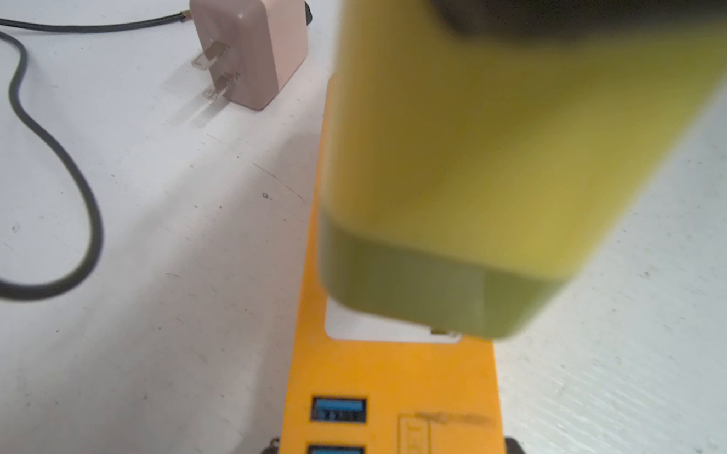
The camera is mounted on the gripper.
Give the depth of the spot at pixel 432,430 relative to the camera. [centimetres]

8.3 centimetres.

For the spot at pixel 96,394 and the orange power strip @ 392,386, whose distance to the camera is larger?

The spot at pixel 96,394.

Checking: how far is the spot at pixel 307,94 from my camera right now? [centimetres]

19.0 centimetres.

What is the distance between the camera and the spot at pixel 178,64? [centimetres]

19.2 centimetres.

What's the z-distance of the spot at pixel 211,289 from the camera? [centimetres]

13.5 centimetres.

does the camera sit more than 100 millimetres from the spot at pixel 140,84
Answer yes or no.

Yes.

